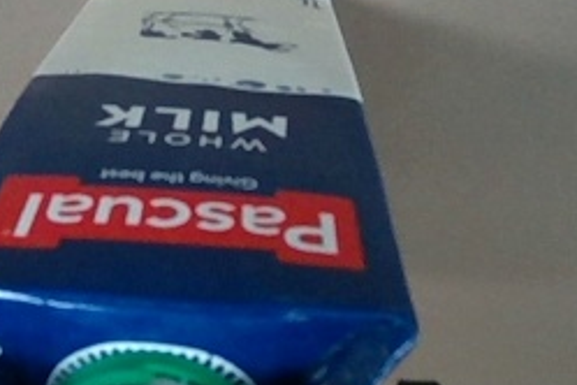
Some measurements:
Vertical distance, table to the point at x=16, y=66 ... 0cm.
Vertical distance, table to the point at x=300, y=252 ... 17cm.
